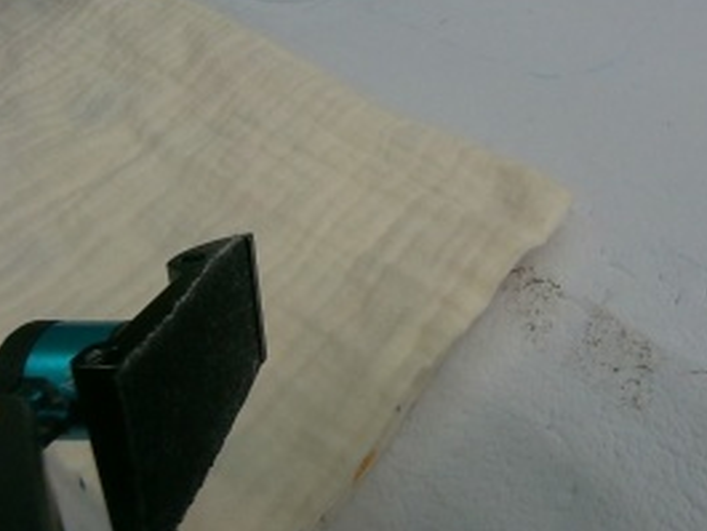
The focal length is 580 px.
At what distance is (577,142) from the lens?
19.6cm

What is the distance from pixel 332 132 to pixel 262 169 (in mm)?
29

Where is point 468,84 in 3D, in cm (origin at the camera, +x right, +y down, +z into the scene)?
(4.5, -7.2, 22.2)

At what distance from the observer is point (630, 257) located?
0.540ft

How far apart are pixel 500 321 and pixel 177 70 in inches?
6.72

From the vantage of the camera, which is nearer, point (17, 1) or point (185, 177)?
point (185, 177)

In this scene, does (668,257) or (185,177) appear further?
(185,177)

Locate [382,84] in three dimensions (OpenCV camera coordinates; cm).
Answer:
(1.2, -7.2, 22.8)

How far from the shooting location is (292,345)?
160 mm

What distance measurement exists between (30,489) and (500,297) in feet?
0.423

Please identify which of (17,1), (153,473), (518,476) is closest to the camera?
(153,473)

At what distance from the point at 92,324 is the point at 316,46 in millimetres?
195

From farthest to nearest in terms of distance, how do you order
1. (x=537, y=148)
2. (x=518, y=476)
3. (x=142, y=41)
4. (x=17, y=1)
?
(x=17, y=1), (x=142, y=41), (x=537, y=148), (x=518, y=476)

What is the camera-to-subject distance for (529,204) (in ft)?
0.589

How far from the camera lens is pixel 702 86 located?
0.682ft

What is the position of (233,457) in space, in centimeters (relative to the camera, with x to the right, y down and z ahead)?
(-2.8, 4.5, 14.4)

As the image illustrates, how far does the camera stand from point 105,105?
0.235 m

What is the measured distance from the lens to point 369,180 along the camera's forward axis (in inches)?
7.69

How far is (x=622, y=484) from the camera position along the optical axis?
0.419ft

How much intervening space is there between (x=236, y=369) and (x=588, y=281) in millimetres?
109

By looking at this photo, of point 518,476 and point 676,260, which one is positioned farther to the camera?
point 676,260

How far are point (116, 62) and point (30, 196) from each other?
0.252 feet

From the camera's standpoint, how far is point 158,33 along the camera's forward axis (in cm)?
26.3
